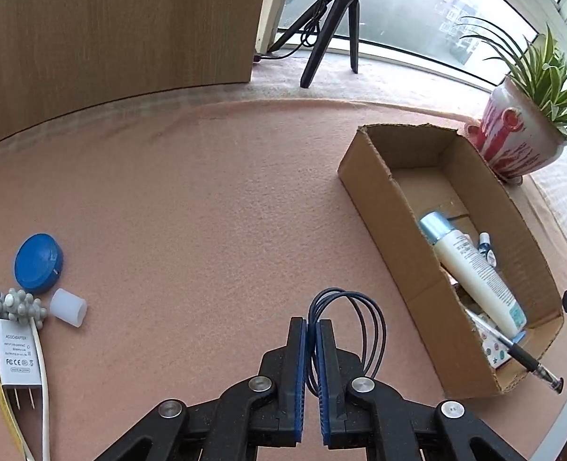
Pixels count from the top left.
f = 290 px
Range to the white cap at (68, 308)? Use meters. The depth is 0.162 m.
Work out how far the white cap at (68, 308) is from the pen at (524, 355). Use meters. It's about 0.347 m.
Going by depth from the camera, is the box at (385, 192) the nearer one relative to the spot at (153, 329)? Yes or no? No
How far is the spot at (497, 77) from where the picture was taken? Use meters. 0.691 m from the camera.
The spot at (403, 99) is it farther from camera than the pen at (524, 355)? Yes or no? Yes
Figure out whether the spot at (160, 73) or the spot at (176, 200) is nearer the camera. That would be the spot at (176, 200).
Please report the distance between the lens and the spot at (252, 244). Use meters. It's about 0.235 m away.
I want to know how far the spot at (403, 99) is from the box at (385, 192). Use meters. I get 0.327 m.
